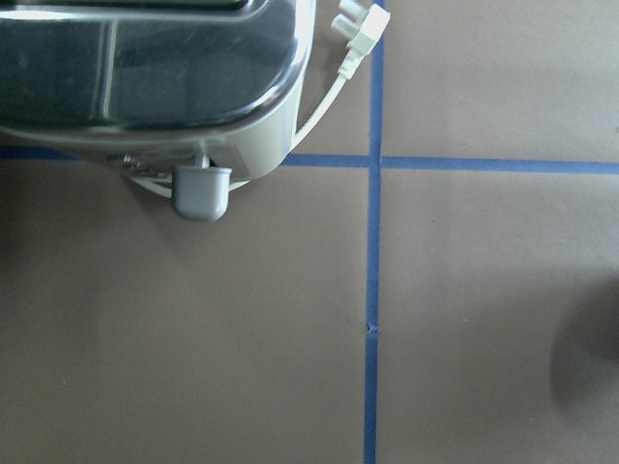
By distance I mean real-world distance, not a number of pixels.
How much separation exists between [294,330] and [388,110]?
0.191m

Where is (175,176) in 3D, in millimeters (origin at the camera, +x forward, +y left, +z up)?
(217, 65, 28)

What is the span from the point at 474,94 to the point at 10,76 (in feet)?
1.055

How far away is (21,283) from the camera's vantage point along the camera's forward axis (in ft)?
1.120

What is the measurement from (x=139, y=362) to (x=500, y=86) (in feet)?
1.190

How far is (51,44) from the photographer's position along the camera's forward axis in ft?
0.539

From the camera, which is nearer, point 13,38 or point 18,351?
point 13,38

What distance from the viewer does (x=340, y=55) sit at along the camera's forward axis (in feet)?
1.171

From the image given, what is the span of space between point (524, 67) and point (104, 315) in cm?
39.0

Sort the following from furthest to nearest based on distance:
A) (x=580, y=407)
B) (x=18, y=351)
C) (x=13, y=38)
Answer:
1. (x=580, y=407)
2. (x=18, y=351)
3. (x=13, y=38)

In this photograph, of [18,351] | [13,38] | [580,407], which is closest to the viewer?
[13,38]

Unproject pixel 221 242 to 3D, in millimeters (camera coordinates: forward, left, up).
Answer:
(352, 69, -6)

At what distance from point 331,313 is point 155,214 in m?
0.158

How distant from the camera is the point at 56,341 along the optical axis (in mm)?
343

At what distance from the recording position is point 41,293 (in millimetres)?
342

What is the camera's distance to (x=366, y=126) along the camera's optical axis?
14.17 inches

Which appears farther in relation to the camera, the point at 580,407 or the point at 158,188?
the point at 580,407

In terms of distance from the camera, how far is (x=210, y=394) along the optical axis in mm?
350

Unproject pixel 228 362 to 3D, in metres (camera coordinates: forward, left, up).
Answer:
(0.352, 0.063, -0.100)

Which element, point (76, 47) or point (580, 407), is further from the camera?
point (580, 407)

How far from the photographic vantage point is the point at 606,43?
1.228 feet

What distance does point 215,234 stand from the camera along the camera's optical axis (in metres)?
0.352

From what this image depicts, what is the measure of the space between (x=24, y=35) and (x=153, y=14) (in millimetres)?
47
